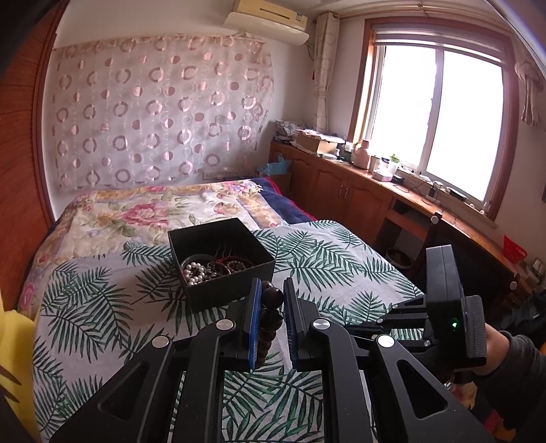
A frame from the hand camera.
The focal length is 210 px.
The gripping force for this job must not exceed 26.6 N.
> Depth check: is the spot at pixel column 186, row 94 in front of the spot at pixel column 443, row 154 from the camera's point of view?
no
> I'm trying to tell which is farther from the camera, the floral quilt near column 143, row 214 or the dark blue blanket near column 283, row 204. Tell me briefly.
Looks like the dark blue blanket.
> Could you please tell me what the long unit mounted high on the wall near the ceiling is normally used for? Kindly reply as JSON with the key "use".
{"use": "cooling the air in a room"}
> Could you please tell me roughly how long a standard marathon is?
A standard marathon is about 42.2 kilometres long.
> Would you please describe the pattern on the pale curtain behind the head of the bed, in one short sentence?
The curtain has a repeating pattern of rings.
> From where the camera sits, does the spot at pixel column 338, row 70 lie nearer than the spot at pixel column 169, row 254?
no
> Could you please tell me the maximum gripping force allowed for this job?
26.6 N
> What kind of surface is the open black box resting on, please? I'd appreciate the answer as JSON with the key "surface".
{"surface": "a bed with a patterned sheet"}
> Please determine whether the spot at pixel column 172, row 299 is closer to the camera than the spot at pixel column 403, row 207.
yes
